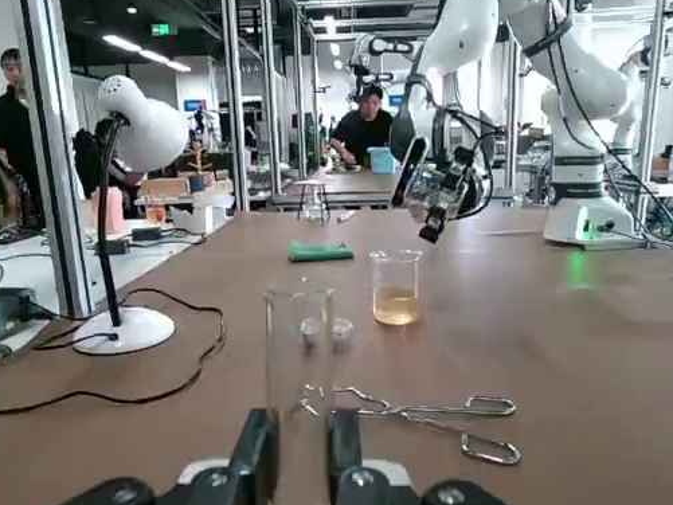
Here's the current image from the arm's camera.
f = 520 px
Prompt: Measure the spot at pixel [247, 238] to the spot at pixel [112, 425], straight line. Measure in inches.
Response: 40 inches.

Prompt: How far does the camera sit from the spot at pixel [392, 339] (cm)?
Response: 71 centimeters.

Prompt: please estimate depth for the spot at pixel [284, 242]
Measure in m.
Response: 1.41 meters.

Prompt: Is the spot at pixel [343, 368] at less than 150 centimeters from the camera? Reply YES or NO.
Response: YES.

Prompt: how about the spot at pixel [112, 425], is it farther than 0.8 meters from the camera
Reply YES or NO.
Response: NO.

